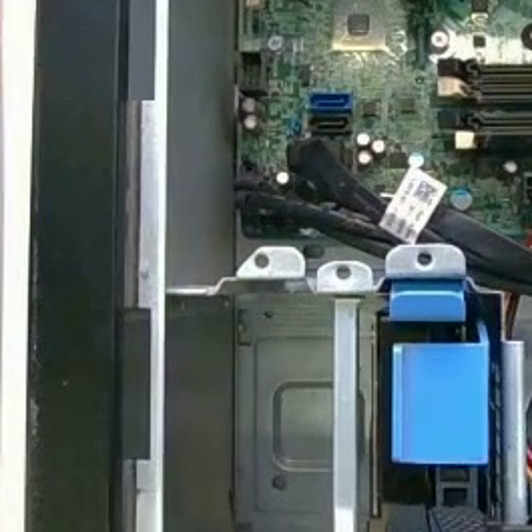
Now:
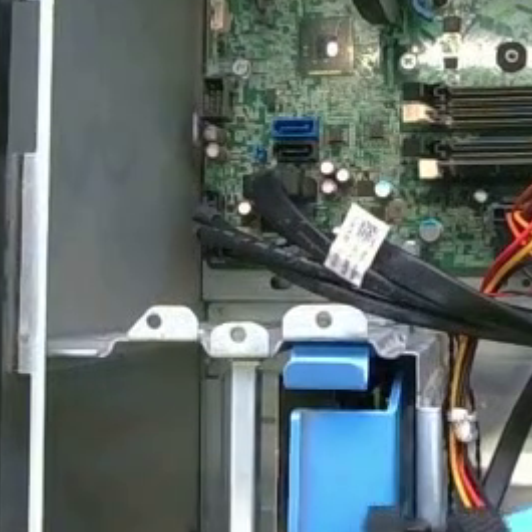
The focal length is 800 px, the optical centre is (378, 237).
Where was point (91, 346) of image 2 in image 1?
[198, 286]
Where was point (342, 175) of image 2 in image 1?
[378, 146]
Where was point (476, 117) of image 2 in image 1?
[505, 92]
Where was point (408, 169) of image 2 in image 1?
[439, 142]
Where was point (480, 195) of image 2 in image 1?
[510, 166]
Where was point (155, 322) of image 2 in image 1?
[263, 261]
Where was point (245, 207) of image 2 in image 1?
[284, 177]
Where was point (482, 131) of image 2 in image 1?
[510, 106]
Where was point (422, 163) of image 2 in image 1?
[459, 134]
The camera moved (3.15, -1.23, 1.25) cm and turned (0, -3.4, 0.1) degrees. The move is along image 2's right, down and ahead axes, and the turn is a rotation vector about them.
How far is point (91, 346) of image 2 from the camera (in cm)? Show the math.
In image 1: (198, 286)
Lens distortion: small
With the camera's turn undone = (198, 286) rotated by (0, 3.4, -0.1) degrees = (247, 286)
Shift in x = 247 - 91 = 156 px
Pixels from centre = 247 - 378 = -131 px
Depth = (focal length * move right - pixels from centre * move ahead) / shift = (800 * 3.15 - (-131) * 1.25) / 156 = (2520 - (-163.75)) / 156 = 2683.75 / 156 = 17.2 cm
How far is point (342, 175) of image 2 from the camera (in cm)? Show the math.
In image 1: (378, 146)
Lens distortion: small
With the camera's turn undone = (378, 146) rotated by (0, 3.4, -0.1) degrees = (425, 146)
Shift in x = 425 - 342 = 83 px
Pixels from centre = 425 - 378 = 47 px
Depth = (focal length * move right - pixels from centre * move ahead) / shift = (800 * 3.15 - 47 * 1.25) / 83 = (2520 - 58.75) / 83 = 2461.25 / 83 = 29.7 cm
